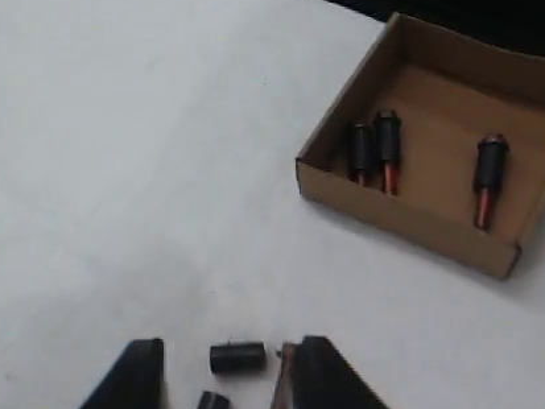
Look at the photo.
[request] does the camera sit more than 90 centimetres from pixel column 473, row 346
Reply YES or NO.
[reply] NO
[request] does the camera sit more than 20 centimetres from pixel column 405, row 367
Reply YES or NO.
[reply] YES
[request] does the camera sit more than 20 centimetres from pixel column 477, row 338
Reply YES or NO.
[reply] YES
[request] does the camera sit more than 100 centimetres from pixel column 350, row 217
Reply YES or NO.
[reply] NO
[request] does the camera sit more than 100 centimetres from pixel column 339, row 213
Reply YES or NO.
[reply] NO
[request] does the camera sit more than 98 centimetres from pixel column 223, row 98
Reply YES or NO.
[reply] NO
